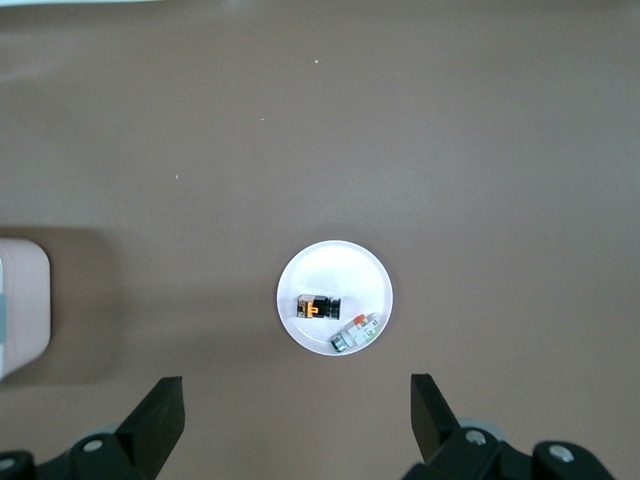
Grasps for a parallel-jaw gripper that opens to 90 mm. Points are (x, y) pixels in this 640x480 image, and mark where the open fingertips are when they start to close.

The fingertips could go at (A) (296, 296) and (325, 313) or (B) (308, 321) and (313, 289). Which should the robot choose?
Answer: B

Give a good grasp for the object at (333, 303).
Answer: [[317, 321], [320, 289]]

